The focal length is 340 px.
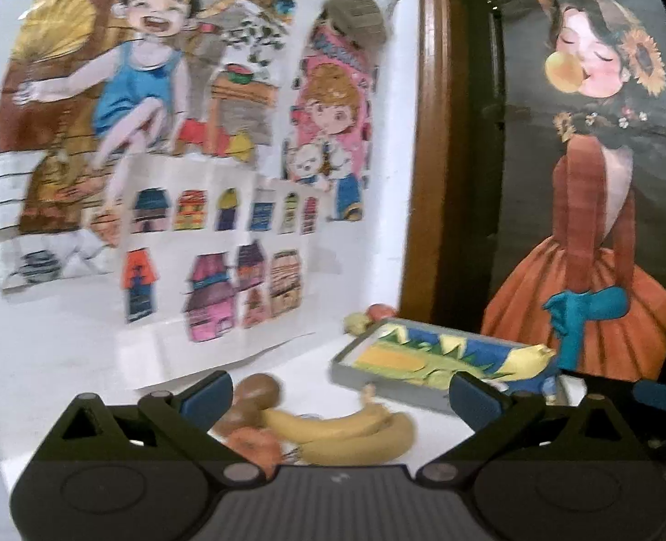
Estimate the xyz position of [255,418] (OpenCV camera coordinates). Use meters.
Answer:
(-0.084, 0.156, 0.329)

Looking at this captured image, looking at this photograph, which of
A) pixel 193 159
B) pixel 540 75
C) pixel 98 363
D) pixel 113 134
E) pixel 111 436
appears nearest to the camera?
pixel 111 436

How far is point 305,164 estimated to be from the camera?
52.5 cm

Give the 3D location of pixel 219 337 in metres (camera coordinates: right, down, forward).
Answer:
(-0.150, 0.087, 0.423)

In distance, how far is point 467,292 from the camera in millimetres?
884

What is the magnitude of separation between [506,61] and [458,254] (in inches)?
23.30

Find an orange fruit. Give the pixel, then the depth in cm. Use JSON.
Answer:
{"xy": [253, 445], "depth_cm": 25.5}

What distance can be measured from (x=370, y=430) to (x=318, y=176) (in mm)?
404

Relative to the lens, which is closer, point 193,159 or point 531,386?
point 193,159

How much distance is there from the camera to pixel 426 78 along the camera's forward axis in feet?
2.18

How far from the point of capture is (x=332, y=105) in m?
0.55

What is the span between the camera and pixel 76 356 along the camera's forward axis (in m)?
0.27

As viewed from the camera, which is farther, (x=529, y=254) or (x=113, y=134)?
(x=529, y=254)

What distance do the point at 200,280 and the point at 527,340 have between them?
2.710ft

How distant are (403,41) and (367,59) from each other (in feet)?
0.57

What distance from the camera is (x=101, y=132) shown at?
0.845ft

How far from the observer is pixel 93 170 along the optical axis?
26.1cm

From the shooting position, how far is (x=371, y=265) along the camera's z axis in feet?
2.53
